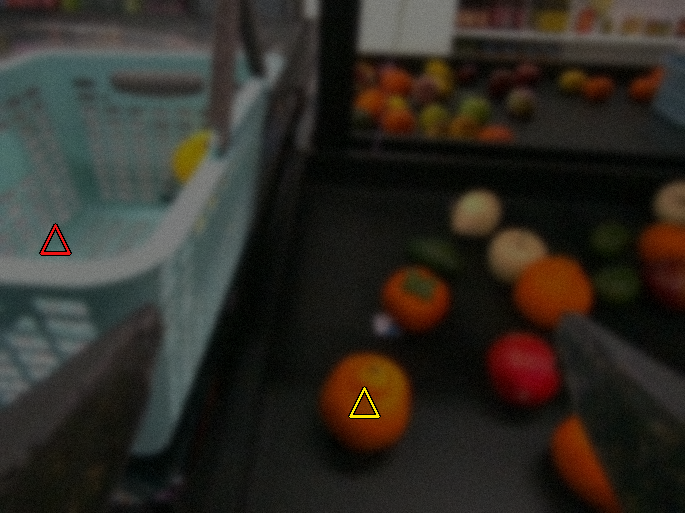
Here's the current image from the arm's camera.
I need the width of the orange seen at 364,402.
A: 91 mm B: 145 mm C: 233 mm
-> A
